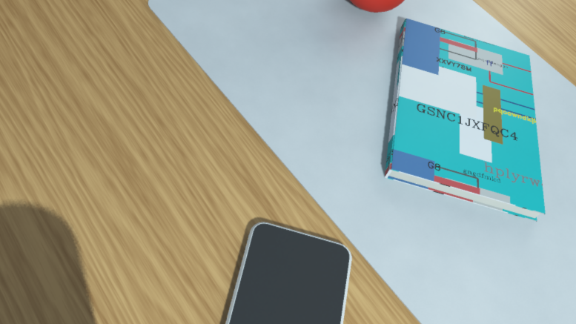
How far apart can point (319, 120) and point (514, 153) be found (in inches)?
6.27

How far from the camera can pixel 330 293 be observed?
363 millimetres

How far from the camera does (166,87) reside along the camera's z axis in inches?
17.37

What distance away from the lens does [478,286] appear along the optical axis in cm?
39.9

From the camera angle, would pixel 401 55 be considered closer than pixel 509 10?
Yes

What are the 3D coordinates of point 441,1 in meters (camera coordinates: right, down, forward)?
(0.155, -0.162, 0.580)

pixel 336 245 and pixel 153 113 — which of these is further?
pixel 153 113

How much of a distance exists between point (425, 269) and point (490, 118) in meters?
0.157

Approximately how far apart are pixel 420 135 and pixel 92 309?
0.891 feet

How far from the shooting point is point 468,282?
0.399 metres

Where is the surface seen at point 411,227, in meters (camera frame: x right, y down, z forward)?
(0.089, 0.047, 0.415)

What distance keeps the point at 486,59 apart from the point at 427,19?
0.240ft

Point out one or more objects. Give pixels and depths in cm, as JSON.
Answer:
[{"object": "book", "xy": [465, 121], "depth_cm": 47.1}]

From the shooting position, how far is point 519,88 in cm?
50.9

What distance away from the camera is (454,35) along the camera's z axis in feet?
1.749

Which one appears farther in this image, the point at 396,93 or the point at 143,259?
the point at 396,93

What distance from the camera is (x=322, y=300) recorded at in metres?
0.360

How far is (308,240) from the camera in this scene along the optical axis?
382 mm
